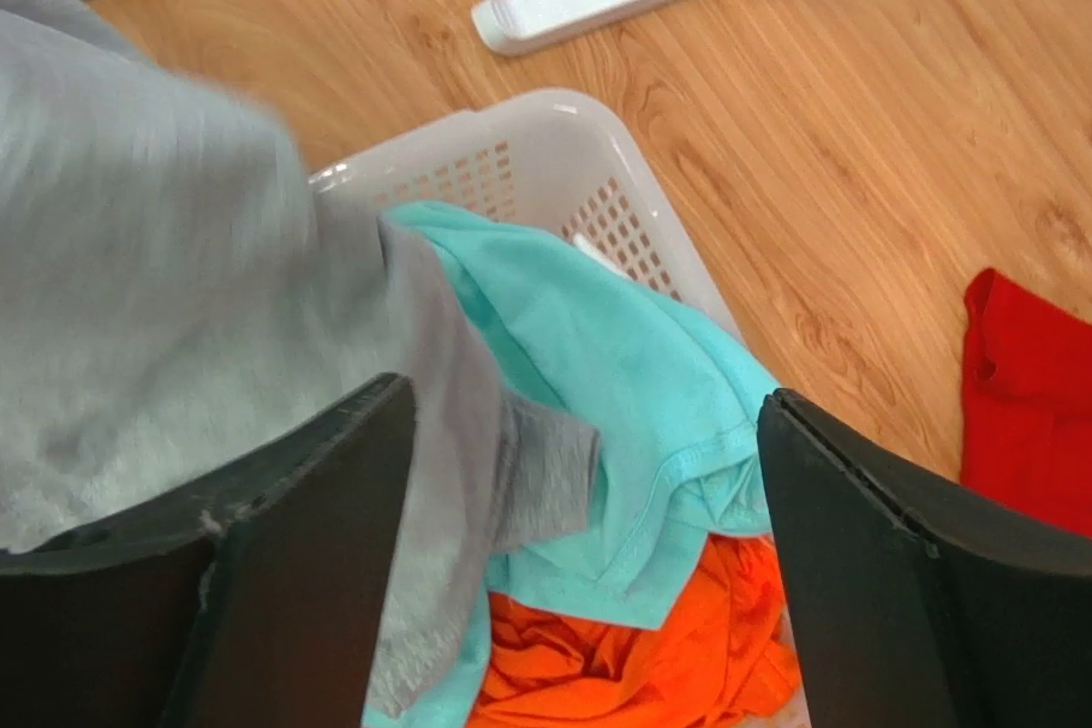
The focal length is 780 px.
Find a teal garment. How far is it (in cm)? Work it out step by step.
Pixel: (613, 354)
Edge pixels: (567, 244), (666, 614)
Apparent span = sqrt((666 - 567)^2 + (614 - 244)^2) = 383 px
True span: about 17.5 cm
Depth = focal length * true span / apparent span = 780 * 17.5 / 383 = 35.6 cm
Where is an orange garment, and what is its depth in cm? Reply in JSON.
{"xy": [591, 685], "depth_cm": 35.8}
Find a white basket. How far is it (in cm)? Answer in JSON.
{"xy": [532, 160], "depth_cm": 38.5}
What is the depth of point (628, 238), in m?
0.39
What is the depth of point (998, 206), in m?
0.51
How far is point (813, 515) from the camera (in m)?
0.11
